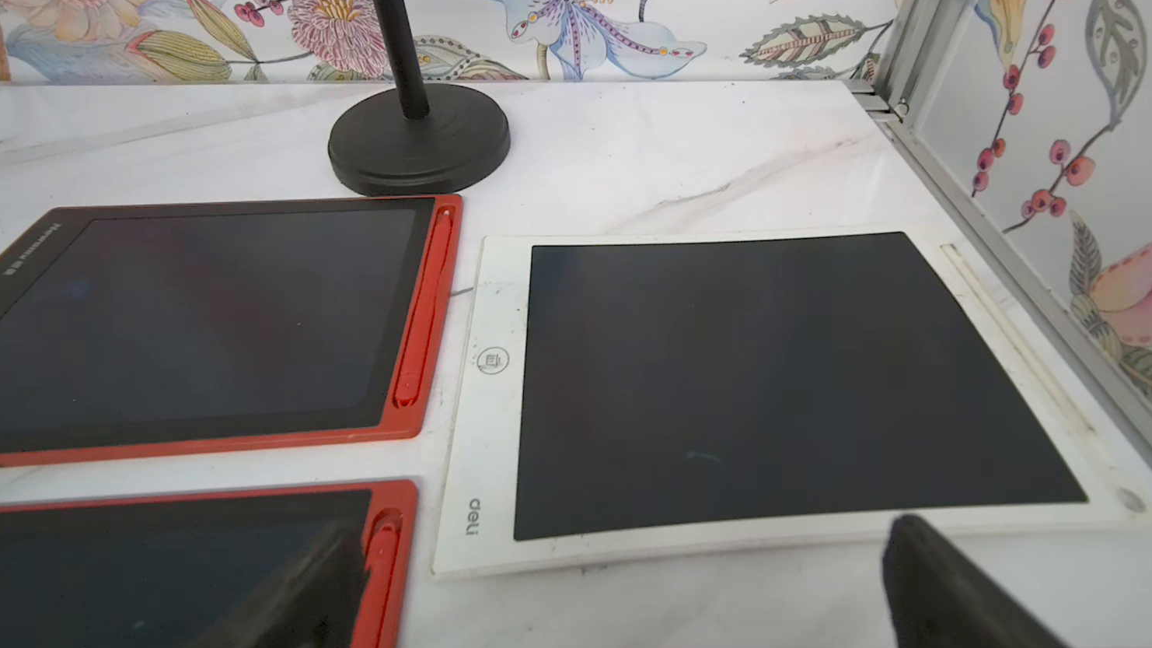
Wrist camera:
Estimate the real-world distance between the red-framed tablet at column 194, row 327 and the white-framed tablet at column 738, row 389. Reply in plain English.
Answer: A straight line from the red-framed tablet at column 194, row 327 to the white-framed tablet at column 738, row 389 would be 0.241 m long.
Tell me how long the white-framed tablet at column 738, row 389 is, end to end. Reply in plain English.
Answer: The span of the white-framed tablet at column 738, row 389 along its longest direction is 0.255 m.
